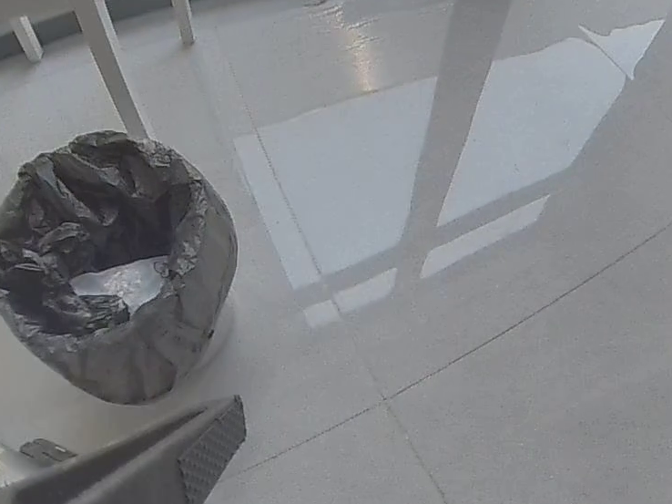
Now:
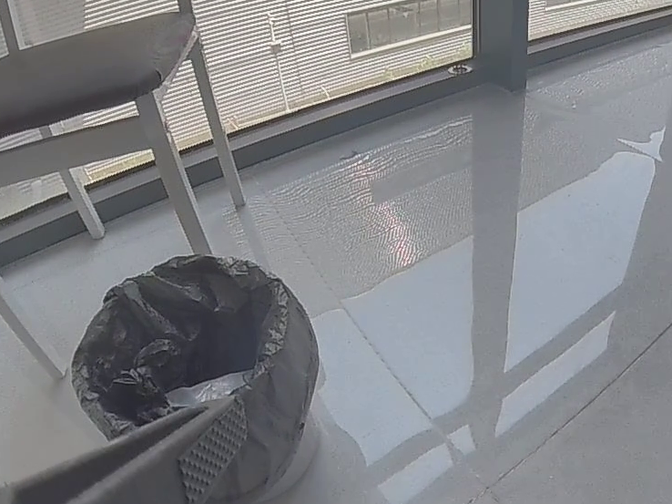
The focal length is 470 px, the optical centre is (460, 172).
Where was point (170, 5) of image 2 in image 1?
out of view
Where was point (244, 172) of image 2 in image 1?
[198, 4]
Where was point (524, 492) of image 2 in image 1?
[417, 407]
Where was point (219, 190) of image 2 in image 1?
[168, 21]
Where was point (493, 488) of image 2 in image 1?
[390, 397]
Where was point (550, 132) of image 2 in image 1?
[536, 23]
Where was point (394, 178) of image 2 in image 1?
[359, 38]
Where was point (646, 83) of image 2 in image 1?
out of view
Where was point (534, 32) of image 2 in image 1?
out of view
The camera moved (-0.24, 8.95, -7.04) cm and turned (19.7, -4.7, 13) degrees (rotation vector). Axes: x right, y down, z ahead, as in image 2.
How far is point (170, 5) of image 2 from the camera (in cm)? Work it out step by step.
In image 1: out of view, so can't triangulate
Depth by eye ≈ 84.5 cm
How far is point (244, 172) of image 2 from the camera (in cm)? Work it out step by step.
In image 1: (198, 4)
Lens distortion: too large to triangulate
Depth by eye ≈ 109.1 cm
